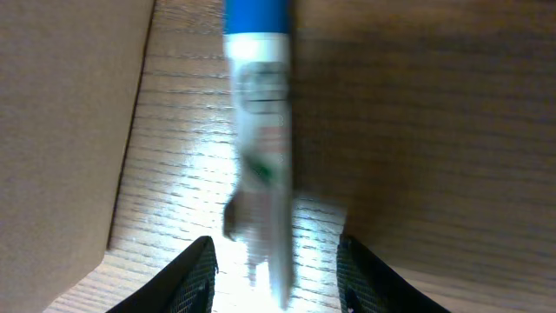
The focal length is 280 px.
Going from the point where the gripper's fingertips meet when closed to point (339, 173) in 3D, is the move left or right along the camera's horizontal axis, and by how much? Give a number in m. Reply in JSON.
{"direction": "right", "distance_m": 0.020}

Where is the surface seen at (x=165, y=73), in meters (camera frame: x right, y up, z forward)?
(-0.035, 0.026, 0.090)

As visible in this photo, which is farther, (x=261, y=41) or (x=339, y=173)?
(x=339, y=173)

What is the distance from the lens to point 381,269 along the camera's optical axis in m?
0.069

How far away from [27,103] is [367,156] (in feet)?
0.285

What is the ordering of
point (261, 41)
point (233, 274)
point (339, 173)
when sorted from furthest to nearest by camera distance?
point (233, 274)
point (339, 173)
point (261, 41)

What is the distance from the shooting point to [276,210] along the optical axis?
0.279 ft

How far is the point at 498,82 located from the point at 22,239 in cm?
13.1

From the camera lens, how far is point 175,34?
0.282 ft

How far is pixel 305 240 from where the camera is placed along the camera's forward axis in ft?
0.320

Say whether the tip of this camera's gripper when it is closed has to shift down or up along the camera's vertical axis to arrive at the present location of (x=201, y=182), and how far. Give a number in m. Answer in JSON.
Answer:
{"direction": "up", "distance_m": 0.025}

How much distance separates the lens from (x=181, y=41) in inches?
3.40

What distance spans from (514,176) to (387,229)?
38mm

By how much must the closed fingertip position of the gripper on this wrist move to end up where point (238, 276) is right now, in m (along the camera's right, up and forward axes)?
(-0.014, -0.012, 0.014)

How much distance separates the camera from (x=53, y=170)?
75mm

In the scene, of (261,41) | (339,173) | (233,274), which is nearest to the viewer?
(261,41)

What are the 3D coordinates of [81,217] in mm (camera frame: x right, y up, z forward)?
(-65, -21, 93)

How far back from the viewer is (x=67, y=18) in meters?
0.064

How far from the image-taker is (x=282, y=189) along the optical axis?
84 millimetres

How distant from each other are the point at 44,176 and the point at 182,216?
4.5cm

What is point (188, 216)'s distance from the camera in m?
0.105

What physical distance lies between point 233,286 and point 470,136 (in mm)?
97

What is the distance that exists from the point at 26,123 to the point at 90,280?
0.304ft

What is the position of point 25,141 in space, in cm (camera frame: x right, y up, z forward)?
(-5.8, 0.3, 6.5)

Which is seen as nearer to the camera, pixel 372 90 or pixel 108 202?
pixel 372 90

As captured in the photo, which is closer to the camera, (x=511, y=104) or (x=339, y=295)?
(x=511, y=104)

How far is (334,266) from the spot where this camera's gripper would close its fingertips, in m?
0.022
